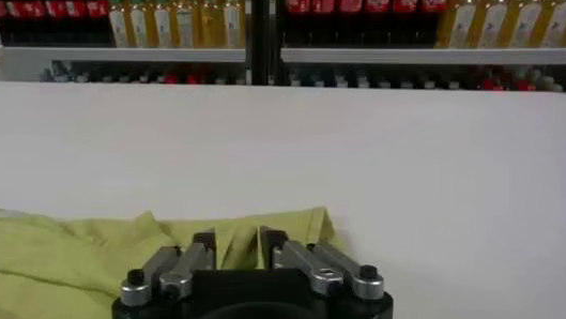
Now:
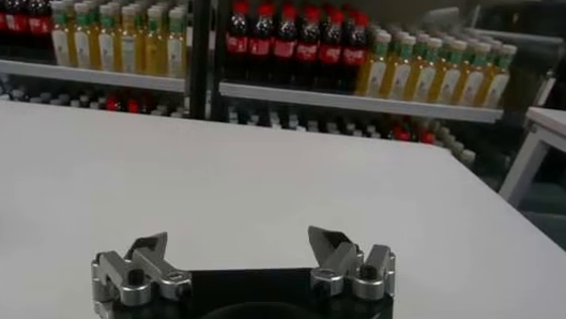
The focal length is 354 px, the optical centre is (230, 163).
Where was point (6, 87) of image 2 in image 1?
[71, 74]
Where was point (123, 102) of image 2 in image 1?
[182, 79]
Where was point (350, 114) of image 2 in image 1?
[429, 70]
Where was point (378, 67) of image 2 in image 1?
[465, 12]
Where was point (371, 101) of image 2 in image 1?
[456, 52]
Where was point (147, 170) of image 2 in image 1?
[224, 141]
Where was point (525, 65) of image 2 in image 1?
out of view
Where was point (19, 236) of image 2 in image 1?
[105, 215]
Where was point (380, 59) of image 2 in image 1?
[467, 1]
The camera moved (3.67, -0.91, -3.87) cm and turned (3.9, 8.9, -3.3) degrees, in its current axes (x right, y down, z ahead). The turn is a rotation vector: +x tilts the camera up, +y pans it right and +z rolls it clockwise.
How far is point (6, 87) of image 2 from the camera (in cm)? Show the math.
Match in image 1: (71, 74)
Lens distortion: small
Corrected for the turn = (71, 74) rotated by (-3.9, -8.9, 3.3) degrees = (8, 82)
Parallax in y = 82 − 87 = -5 px, too small to triangulate
Estimated depth ≈ 128.6 cm
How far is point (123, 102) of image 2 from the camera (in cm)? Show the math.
Match in image 1: (182, 79)
Lens distortion: small
Corrected for the turn = (182, 79) rotated by (-3.9, -8.9, 3.3) degrees = (130, 98)
Parallax in x = 130 − 123 = 7 px, too small to triangulate
Estimated depth ≈ 125.0 cm
